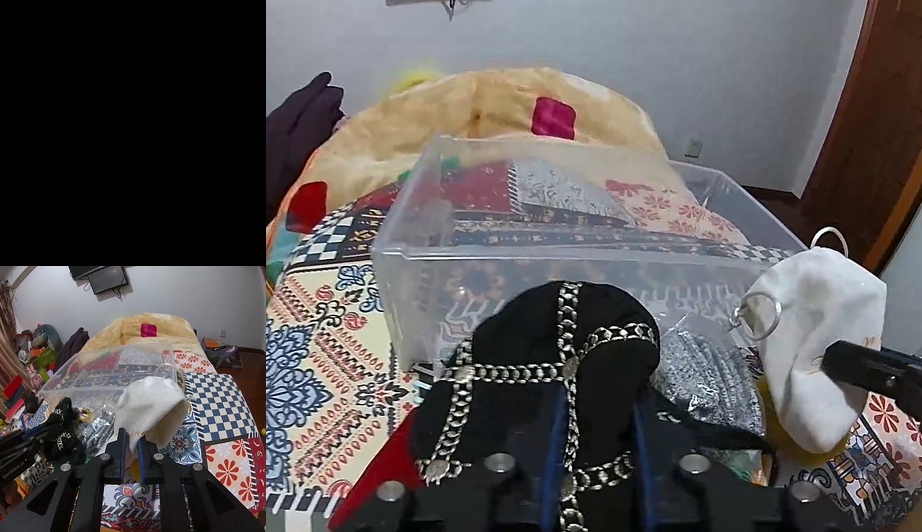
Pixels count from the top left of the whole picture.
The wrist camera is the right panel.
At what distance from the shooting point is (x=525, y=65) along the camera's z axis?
128.2 centimetres

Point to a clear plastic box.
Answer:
[575, 258]

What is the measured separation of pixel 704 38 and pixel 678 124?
45.6 cm

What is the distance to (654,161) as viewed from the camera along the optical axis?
11.90 inches

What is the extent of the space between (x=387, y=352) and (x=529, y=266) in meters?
0.105

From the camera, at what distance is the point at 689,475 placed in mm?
69

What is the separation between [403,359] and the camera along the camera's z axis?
16.6cm

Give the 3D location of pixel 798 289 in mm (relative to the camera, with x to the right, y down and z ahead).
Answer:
(101, 9, 159)

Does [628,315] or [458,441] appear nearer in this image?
[458,441]

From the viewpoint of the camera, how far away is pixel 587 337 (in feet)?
0.408

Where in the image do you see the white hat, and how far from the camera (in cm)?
(817, 346), 14.3 cm

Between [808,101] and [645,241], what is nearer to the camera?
[645,241]

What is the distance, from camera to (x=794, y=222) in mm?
1910

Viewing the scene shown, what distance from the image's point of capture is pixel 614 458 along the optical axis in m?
0.097

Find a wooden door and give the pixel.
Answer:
[894,70]

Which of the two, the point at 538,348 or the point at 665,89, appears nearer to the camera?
the point at 538,348

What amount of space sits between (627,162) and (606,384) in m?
0.227

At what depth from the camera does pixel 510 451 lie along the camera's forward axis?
0.265 ft

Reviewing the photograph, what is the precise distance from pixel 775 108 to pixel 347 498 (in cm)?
216.0

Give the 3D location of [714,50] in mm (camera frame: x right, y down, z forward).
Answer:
(546, -1021, 1412)
